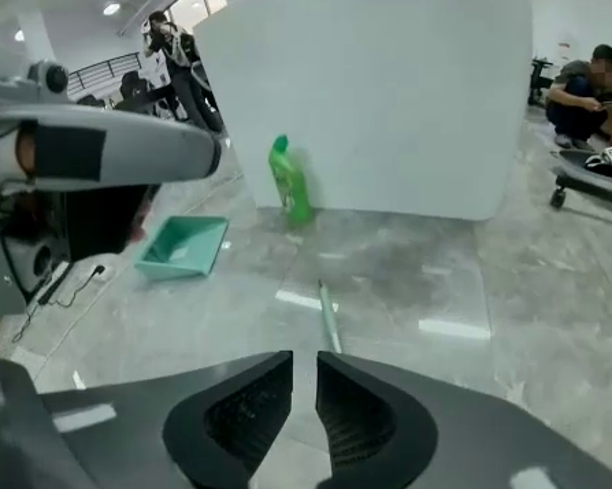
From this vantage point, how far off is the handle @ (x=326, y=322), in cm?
Close to 37 centimeters.

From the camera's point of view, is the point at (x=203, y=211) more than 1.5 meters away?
No.

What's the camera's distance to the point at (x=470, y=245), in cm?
The camera is 39 centimeters from the point at (x=470, y=245).

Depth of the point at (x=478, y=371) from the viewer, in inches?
9 inches or so.

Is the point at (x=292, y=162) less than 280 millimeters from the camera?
No.

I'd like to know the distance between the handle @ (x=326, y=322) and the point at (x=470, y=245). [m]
About 0.36 meters, straight-line.

